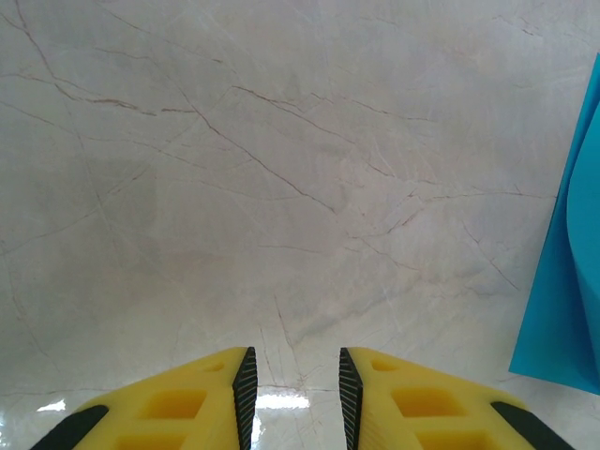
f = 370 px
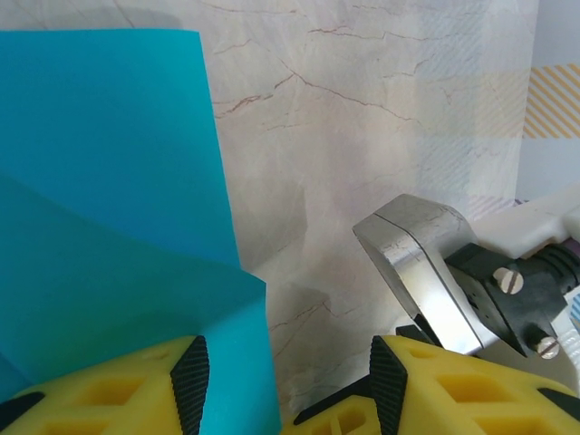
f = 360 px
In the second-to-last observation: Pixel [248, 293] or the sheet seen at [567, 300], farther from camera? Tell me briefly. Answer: The sheet seen at [567, 300].
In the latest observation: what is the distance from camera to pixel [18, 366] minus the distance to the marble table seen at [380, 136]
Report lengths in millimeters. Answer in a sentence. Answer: Depth difference is -92 millimetres.
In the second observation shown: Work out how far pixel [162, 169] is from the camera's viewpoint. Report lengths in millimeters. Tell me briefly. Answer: 79 millimetres or so.
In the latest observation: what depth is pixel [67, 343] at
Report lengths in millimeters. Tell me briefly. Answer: 70 millimetres.
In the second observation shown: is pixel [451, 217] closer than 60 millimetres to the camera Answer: Nope
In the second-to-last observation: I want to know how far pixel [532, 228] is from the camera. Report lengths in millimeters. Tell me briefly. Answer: Around 196 millimetres.
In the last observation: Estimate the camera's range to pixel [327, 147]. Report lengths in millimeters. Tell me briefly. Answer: Maybe 129 millimetres.
